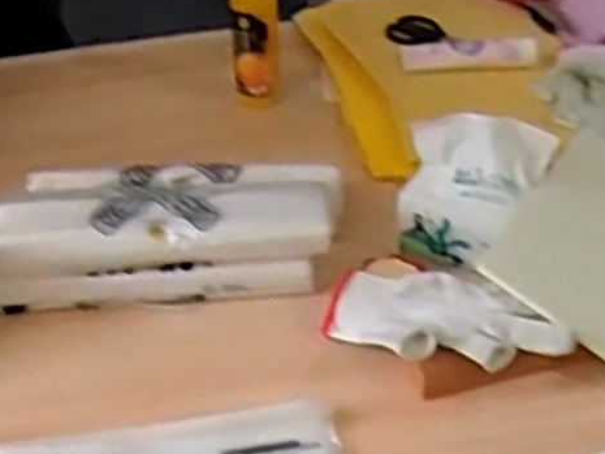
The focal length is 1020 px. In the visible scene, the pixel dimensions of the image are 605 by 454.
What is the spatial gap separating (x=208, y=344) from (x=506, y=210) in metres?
0.279

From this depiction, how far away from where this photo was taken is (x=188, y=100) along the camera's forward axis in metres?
1.175

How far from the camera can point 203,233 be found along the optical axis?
85.9cm

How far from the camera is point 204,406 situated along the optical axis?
2.652 ft

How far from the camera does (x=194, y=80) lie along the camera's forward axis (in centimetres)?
118.4

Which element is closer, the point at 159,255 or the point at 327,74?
the point at 159,255

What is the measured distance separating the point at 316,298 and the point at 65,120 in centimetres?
42.1

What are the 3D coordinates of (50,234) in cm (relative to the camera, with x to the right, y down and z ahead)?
(-21.4, 0.7, 85.6)

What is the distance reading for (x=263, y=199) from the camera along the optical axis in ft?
2.908

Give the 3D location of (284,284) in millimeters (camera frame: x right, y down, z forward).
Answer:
(-16, 50, 897)

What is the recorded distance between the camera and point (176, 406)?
81.1 centimetres

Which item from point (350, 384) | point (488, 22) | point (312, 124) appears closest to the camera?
point (350, 384)

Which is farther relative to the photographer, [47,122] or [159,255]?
[47,122]

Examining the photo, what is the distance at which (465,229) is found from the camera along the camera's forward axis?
902 millimetres

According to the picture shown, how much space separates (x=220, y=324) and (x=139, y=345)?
71mm

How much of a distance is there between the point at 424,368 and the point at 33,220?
1.155 ft

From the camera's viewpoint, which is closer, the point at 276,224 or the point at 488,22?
the point at 276,224

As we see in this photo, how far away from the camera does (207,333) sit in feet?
2.844

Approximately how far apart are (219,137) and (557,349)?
0.495 meters

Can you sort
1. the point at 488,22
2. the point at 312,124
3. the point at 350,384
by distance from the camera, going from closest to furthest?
the point at 350,384
the point at 312,124
the point at 488,22

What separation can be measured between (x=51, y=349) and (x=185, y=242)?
0.146 m

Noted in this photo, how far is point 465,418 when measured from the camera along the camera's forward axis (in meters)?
0.781

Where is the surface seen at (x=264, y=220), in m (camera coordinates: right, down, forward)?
(-0.032, -0.005, 0.870)
